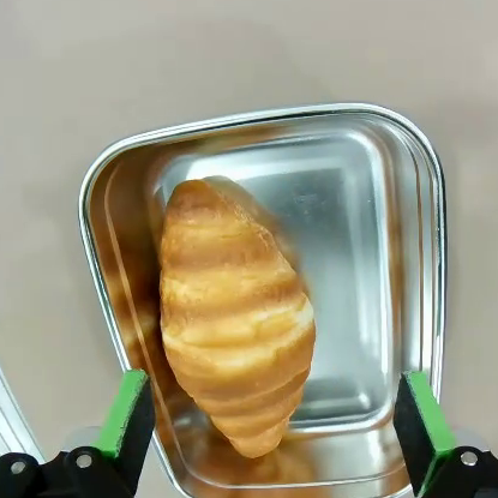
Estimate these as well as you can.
Operator: Width across the golden croissant seen at (234,311), please.
Robot: 0.07 m
Operator: Pick the farther one: the steel container seen at (435,263) or the golden croissant seen at (234,311).
Robot: the golden croissant
Operator: In three-dimensional space, how far apart are the golden croissant seen at (234,311) and the steel container seen at (435,263)?
Robot: 0.08 m
